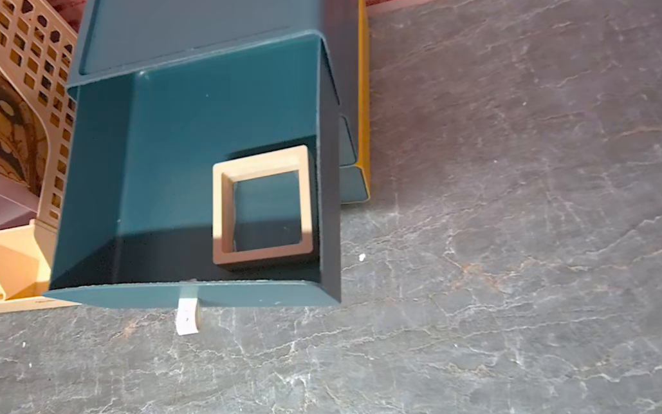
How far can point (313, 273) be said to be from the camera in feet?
0.917

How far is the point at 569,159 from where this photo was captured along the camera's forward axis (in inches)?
17.04

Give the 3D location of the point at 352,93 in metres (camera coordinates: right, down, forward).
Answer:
(0.013, -0.079, 0.346)

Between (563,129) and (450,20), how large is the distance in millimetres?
166

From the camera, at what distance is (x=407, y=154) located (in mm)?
468

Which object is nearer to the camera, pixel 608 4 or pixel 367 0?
pixel 608 4

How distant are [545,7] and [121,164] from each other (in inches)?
17.46

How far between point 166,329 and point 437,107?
0.363 metres

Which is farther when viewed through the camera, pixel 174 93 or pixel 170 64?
pixel 174 93

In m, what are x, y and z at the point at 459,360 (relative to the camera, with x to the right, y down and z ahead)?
(0.108, 0.124, 0.384)

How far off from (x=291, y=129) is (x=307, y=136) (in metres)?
0.013

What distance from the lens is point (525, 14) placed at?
500 millimetres

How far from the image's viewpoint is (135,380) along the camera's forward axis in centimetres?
43.0

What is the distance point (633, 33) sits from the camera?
46.8cm

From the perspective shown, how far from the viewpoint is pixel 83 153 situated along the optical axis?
0.296 meters

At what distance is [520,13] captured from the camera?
0.503 meters

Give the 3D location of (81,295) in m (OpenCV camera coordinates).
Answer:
(-0.161, 0.053, 0.252)

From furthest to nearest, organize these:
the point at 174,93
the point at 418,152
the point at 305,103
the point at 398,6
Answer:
the point at 398,6 → the point at 418,152 → the point at 174,93 → the point at 305,103

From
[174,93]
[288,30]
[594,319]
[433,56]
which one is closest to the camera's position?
[288,30]

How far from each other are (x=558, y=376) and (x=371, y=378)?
146mm

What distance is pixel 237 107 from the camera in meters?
0.336

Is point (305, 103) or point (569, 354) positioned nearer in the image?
point (305, 103)

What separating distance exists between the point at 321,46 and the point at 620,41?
0.344 metres
